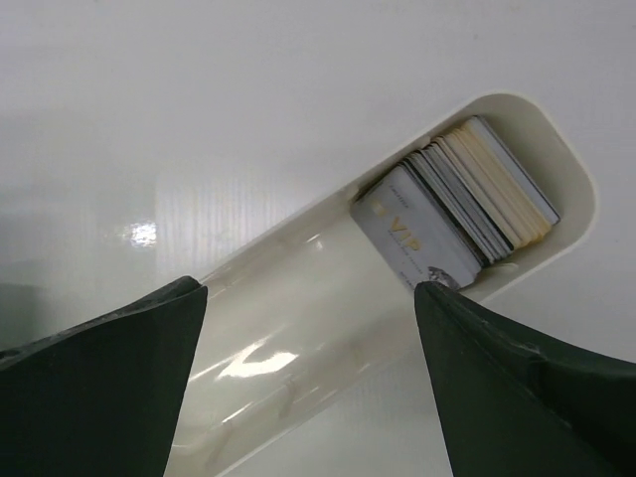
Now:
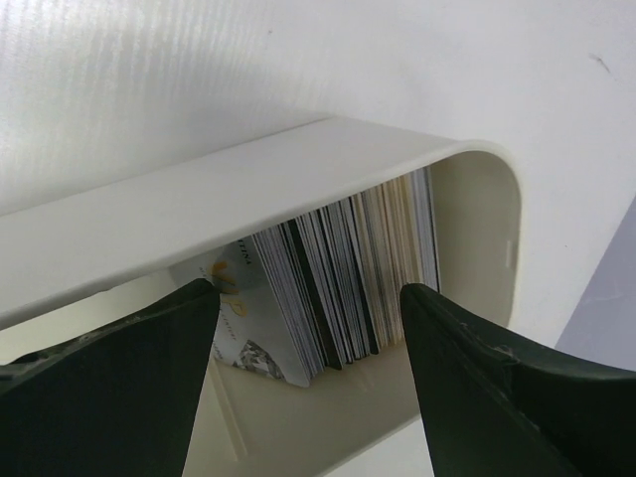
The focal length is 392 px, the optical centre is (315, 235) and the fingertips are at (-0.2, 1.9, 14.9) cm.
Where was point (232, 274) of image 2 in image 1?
[400, 220]
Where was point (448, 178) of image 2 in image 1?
[506, 126]
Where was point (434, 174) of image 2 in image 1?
[497, 129]
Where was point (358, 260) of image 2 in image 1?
[466, 185]
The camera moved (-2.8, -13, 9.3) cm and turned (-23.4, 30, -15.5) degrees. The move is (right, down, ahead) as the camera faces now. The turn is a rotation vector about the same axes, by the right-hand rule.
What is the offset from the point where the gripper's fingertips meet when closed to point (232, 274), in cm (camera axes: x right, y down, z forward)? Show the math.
Match in image 1: (400, 220)
Lens distortion: small
Without the rotation = (400, 220) rotated by (23.4, -30, 15.5) degrees = (213, 40)
Disparity in y = 40 - 274 = -234 px
Pixels from centre = 40 - 235 = -195 px
Depth = (focal length * move down - pixels from centre * move ahead) / disparity = (392 * (-13) - (-195) * 9.3) / (-234) = (-5096 - (-1813.5)) / (-234) = -3282.5 / (-234) = 14.0 cm
Right of the camera = (x - centre x) * depth / focal length = (232 - 315) * 14.0 / 392 = -3.0 cm
Down from the camera = (y - centre y) * depth / focal length = (274 - 235) * 14.0 / 392 = 1.4 cm
From the fingertips = (right, down, depth) - fingertips = (-3.0, 1.4, 14.0) - (-0.2, 1.9, 14.9) = (-2.8, -0.5, -0.9) cm
Between the fingers? maybe
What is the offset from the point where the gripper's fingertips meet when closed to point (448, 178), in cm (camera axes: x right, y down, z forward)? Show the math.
Match in image 1: (506, 126)
Lens distortion: small
Without the rotation = (506, 126) rotated by (23.4, -30, 15.5) degrees = (346, -16)
Disparity in y = -16 - 178 = -194 px
Pixels from centre = -16 - 235 = -251 px
Depth = (focal length * move down - pixels from centre * move ahead) / disparity = (392 * (-13) - (-251) * 9.3) / (-194) = (-5096 - (-2334.3)) / (-194) = -2761.7 / (-194) = 14.2 cm
Right of the camera = (x - centre x) * depth / focal length = (448 - 315) * 14.2 / 392 = 4.8 cm
Down from the camera = (y - centre y) * depth / focal length = (178 - 235) * 14.2 / 392 = -2.1 cm
From the fingertips = (right, down, depth) - fingertips = (4.8, -2.1, 14.2) - (-0.2, 1.9, 14.9) = (5.0, -4.0, -0.7) cm
Between the fingers? no
